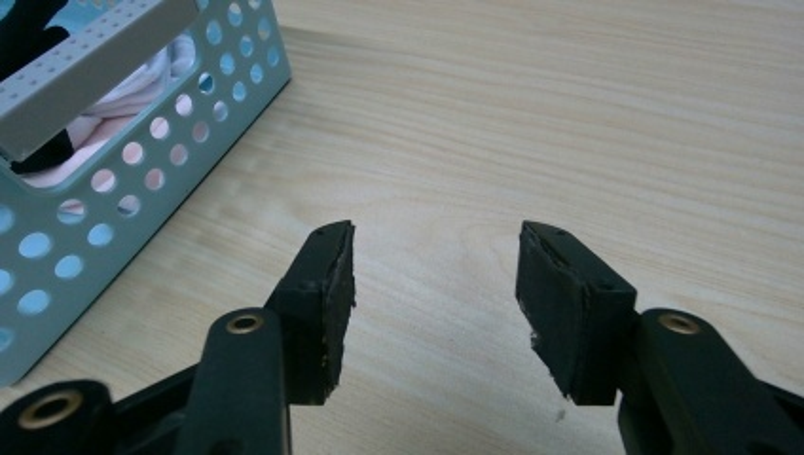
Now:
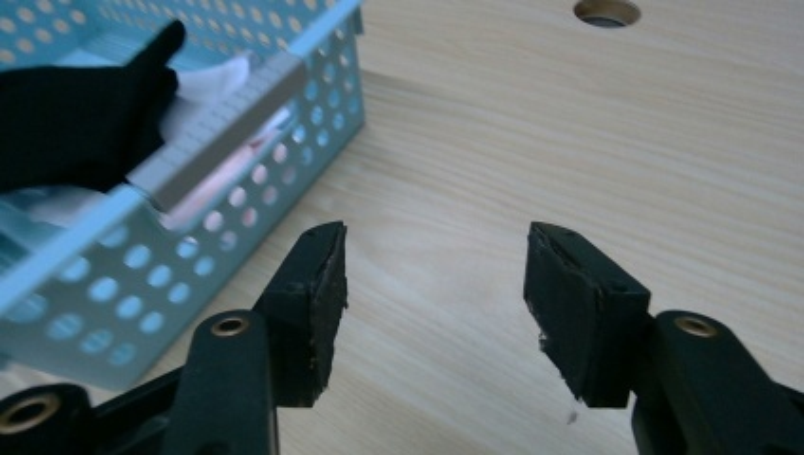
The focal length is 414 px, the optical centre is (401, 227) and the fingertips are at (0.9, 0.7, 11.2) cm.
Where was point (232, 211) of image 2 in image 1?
[128, 170]
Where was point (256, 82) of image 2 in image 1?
[130, 8]
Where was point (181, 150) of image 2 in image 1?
[26, 81]
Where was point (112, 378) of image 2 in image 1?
out of view
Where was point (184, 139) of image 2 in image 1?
[32, 69]
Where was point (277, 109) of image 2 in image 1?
[166, 45]
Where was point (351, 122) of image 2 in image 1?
[274, 76]
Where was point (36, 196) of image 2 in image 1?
out of view
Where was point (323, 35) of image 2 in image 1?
out of view
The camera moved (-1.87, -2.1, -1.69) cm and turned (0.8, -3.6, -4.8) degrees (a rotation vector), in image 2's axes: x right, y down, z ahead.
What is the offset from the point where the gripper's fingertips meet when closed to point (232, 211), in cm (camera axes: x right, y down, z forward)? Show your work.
Same point in image 1: (128, 170)
Lens distortion: small
With the camera's turn undone = (128, 170) rotated by (-0.8, 3.6, 4.8) degrees = (170, 157)
Parallax in x = 170 - 232 = -62 px
Pixels from centre = 170 - 401 = -231 px
Depth = (focal length * move right - pixels from centre * move ahead) / parallax = (414 * (-1.87) - (-231) * (-1.69)) / (-62) = (-774.18 - 390.39) / (-62) = -1164.57 / (-62) = 18.8 cm
Right of the camera = (x - centre x) * depth / focal length = (232 - 401) * 18.8 / 414 = -7.7 cm
Down from the camera = (y - centre y) * depth / focal length = (211 - 227) * 18.8 / 414 = -0.7 cm
From the fingertips = (right, down, depth) - fingertips = (-7.7, -0.7, 18.8) - (0.9, 0.7, 11.2) = (-8.6, -1.4, 7.6) cm
Between the fingers? no
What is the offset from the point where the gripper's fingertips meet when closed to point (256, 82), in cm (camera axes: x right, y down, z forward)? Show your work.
Same point in image 1: (130, 8)
Lens distortion: small
With the camera's turn undone = (130, 8) rotated by (-0.8, 3.6, 4.8) degrees = (185, 3)
Parallax in y = 3 - 82 = -79 px
Pixels from centre = 3 - 227 = -224 px
Depth = (focal length * move down - pixels from centre * move ahead) / parallax = (414 * (-2.1) - (-224) * (-1.69)) / (-79) = (-869.4 - 378.56) / (-79) = -1247.96 / (-79) = 15.8 cm
Right of the camera = (x - centre x) * depth / focal length = (256 - 401) * 15.8 / 414 = -5.5 cm
Down from the camera = (y - centre y) * depth / focal length = (82 - 227) * 15.8 / 414 = -5.5 cm
From the fingertips = (right, down, depth) - fingertips = (-5.5, -5.5, 15.8) - (0.9, 0.7, 11.2) = (-6.4, -6.2, 4.6) cm
Between the fingers? no
